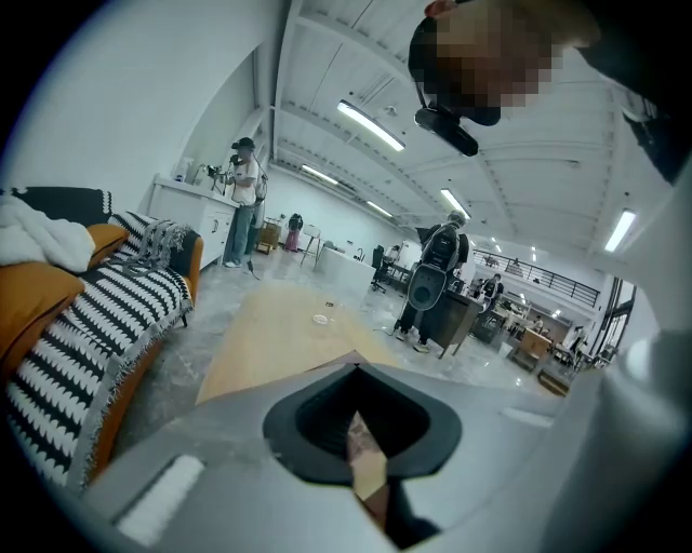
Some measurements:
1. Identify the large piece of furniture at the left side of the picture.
It is an orange sofa partly covered with a black and white patterned throw.
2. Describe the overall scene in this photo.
A fisheye view shows a large, bright indoor space with white walls, a white ceiling and a shiny grey floor. Several people are standing around, some wearing gear on their backs, with furniture spread through the room. Part of a grey and black device fills the bottom of the view.
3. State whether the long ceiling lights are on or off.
They are on.
4. Looking at this photo, what's the depth of the table at (270, 334)? Answer in a sentence.
The distance between the lens and the table at (270, 334) is 0.4 metres.
5. Which has more distance from the camera: the spot at pixel (417, 347) or the spot at pixel (470, 224)? Answer in a sentence.
Ranking the spot at pixel (470, 224) and the spot at pixel (417, 347) by depth, the farther comes out as the spot at pixel (470, 224).
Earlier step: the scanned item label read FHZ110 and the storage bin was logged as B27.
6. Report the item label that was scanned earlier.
FHZ110
